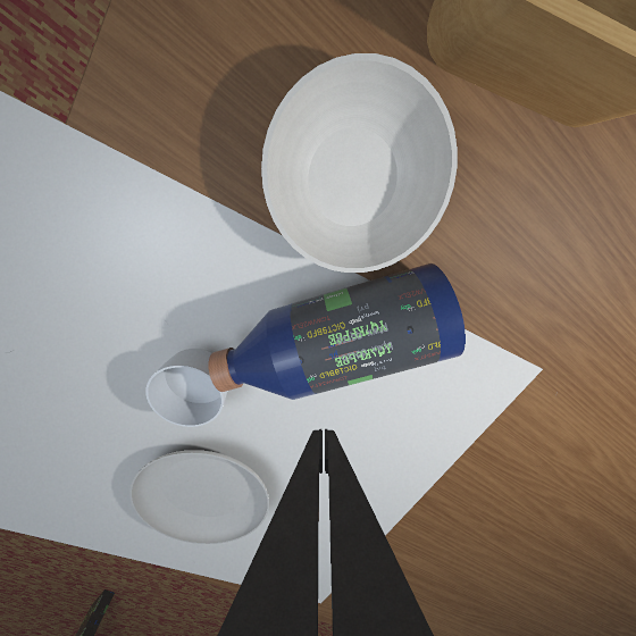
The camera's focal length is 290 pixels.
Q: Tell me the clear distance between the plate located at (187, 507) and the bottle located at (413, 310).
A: 9.3cm
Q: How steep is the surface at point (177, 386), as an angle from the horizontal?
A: 1 degree
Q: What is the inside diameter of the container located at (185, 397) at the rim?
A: 5.6cm
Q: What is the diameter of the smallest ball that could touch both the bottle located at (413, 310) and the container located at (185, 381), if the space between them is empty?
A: 0.7cm
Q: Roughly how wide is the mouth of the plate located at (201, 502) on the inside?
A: 13.4cm
